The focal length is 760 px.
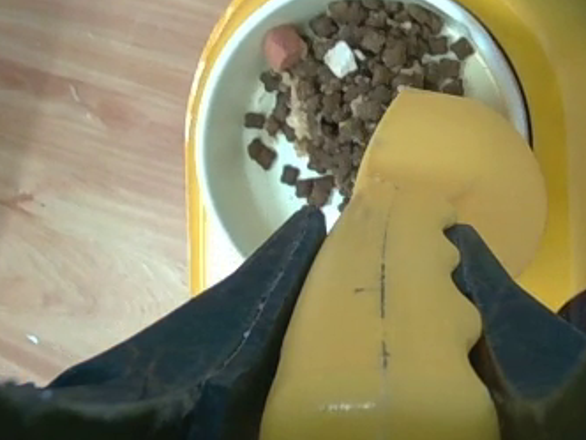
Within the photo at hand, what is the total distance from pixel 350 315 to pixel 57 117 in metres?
0.347

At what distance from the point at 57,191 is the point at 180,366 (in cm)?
34.4

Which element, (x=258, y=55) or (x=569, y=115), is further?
(x=258, y=55)

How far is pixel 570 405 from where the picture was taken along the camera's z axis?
1.61 inches

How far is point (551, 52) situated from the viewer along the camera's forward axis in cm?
25.3

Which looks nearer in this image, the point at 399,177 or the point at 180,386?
the point at 180,386

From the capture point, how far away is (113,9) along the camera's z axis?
0.386 m

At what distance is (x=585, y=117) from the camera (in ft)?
0.836

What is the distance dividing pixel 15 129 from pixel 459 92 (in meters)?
0.251

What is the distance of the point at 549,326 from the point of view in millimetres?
89

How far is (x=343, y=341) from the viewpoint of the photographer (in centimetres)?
8.3

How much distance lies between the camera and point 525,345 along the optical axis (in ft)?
0.273

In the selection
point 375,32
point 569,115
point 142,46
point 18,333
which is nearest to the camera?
point 569,115

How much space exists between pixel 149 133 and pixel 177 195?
0.111 feet

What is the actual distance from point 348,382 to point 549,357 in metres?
0.022

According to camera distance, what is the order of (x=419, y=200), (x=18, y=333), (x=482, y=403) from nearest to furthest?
(x=482, y=403), (x=419, y=200), (x=18, y=333)

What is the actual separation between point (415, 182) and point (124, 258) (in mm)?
255

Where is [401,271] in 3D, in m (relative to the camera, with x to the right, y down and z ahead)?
(0.015, 0.007, 0.104)

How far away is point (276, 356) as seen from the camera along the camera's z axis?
94 mm

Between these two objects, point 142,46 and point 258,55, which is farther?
point 142,46

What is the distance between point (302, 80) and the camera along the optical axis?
293mm

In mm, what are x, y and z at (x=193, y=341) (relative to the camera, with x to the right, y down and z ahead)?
(-11, 14, 92)

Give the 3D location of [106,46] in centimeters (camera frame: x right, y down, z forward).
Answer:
(-9.1, -8.7, 39.0)
